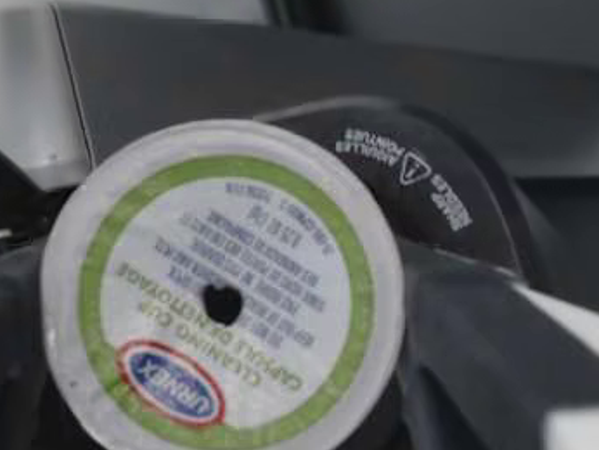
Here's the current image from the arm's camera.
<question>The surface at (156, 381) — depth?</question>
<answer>approximately 114 mm</answer>
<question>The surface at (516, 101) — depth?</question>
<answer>approximately 373 mm</answer>
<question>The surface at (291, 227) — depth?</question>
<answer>approximately 114 mm</answer>
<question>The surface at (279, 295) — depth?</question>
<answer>approximately 114 mm</answer>
